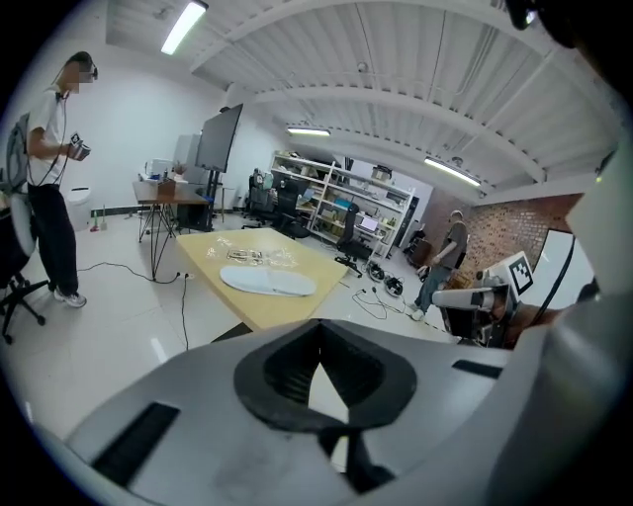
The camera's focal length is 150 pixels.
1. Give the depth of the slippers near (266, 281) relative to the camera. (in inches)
17.1 in
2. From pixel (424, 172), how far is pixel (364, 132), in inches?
67.8 in
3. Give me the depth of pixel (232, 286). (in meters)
0.380 m
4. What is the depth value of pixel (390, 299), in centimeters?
220.6 cm
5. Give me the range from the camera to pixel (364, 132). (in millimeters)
2919 mm
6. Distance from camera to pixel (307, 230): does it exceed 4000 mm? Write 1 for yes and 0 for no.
0
